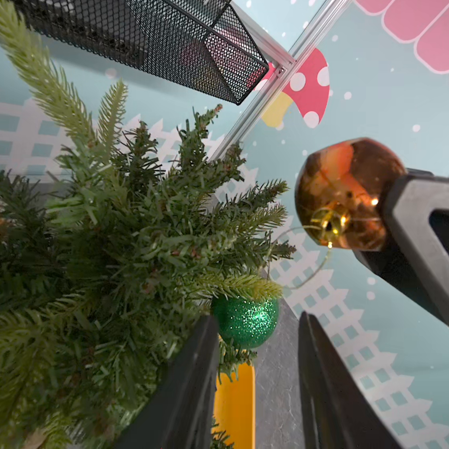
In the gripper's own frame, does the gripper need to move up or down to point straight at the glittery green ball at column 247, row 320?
down
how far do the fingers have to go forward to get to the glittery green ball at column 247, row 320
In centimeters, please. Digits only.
7.9
